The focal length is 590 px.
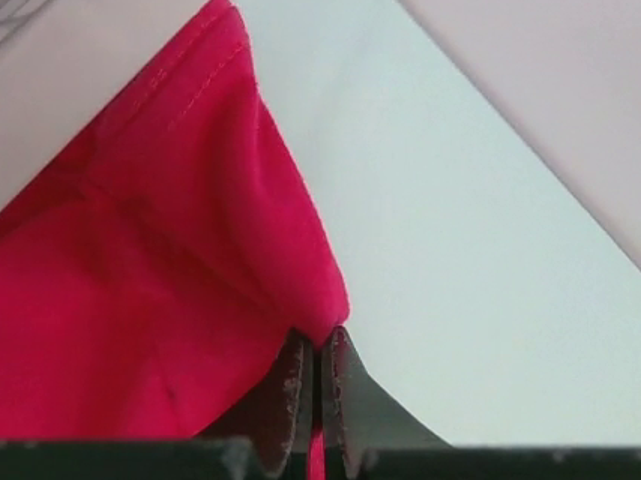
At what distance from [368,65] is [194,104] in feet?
0.372

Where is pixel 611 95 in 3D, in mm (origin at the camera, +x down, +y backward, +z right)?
(-69, -281, 138)

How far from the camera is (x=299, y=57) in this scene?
0.735 feet

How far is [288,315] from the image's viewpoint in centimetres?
14.9

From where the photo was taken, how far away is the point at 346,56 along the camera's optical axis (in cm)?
23.6

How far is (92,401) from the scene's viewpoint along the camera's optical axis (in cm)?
16.8

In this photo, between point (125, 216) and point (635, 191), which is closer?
point (125, 216)

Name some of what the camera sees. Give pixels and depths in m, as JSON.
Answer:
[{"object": "crimson cloth", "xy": [140, 282], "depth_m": 0.169}]

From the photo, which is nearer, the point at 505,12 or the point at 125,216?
the point at 125,216

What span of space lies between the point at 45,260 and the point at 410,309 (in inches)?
6.08

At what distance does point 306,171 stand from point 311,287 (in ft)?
0.298

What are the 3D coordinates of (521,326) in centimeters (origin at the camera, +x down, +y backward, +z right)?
(4.6, -31.1, 10.7)

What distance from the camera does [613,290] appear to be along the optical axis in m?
0.362

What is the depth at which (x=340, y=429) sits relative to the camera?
0.271ft

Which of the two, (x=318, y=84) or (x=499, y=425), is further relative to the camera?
(x=499, y=425)

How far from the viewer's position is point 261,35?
0.215 meters

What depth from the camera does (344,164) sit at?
0.781ft

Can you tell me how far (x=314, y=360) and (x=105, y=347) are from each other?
81 millimetres
